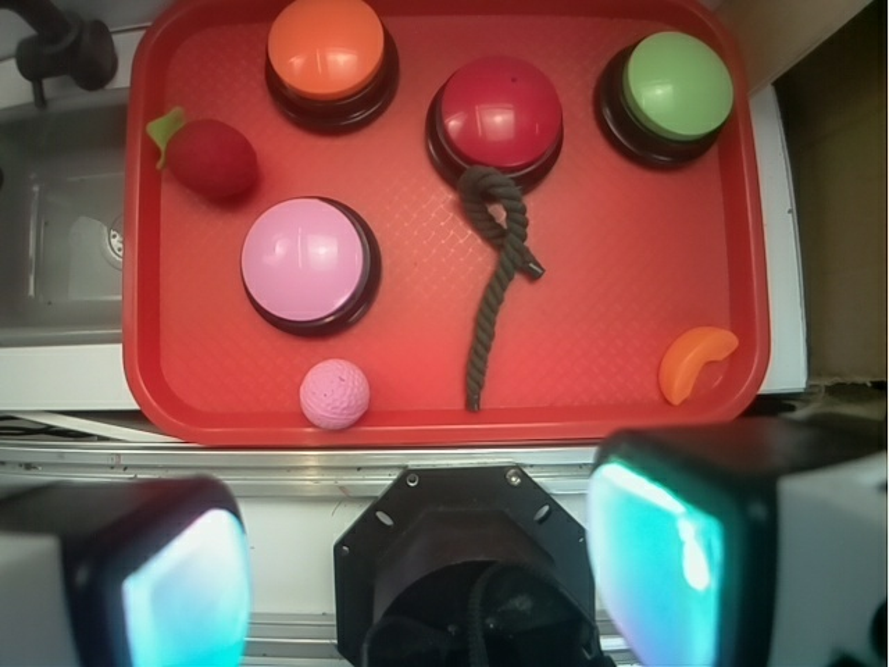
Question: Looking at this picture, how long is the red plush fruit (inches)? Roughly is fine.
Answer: 3 in

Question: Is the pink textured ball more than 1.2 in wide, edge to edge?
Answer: Yes

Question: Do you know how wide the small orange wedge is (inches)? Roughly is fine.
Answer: 1 in

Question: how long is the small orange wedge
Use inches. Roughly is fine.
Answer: 2 in

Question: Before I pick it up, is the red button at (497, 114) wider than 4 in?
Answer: No

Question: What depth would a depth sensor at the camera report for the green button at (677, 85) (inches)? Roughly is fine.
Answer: 10 in

